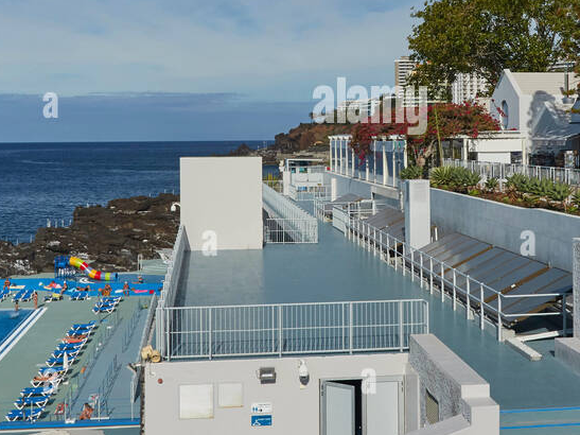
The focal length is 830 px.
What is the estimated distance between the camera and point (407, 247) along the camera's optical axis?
19941 mm

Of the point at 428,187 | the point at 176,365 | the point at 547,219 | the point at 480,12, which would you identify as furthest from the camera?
the point at 480,12

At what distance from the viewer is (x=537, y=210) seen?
16548 mm

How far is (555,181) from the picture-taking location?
18.3m

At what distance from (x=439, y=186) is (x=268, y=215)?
20.0 feet

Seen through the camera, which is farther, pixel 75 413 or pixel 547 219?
pixel 75 413

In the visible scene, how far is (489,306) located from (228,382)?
483 cm

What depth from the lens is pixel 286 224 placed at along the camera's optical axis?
2516 centimetres

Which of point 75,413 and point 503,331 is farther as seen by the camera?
point 75,413

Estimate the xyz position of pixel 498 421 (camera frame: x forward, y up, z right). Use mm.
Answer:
(9433, -2297, 2374)

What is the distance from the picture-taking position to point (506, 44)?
4954 cm

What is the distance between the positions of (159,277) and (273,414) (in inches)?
1269

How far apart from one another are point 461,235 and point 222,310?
859cm

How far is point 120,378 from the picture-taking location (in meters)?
25.4

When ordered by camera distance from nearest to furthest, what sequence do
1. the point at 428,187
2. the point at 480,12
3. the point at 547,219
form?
the point at 547,219 < the point at 428,187 < the point at 480,12

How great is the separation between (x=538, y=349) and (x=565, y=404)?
9.10 ft

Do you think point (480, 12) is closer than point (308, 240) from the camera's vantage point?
No

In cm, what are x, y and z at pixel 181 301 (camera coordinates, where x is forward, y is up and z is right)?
(1537, -148, -190)

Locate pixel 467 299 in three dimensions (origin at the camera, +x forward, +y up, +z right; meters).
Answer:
(15.59, -1.53, 3.35)

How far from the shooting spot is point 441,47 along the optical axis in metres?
46.7

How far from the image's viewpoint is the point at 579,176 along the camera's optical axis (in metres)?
18.2

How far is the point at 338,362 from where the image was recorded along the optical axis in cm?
1208

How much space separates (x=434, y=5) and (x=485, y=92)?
6.60m
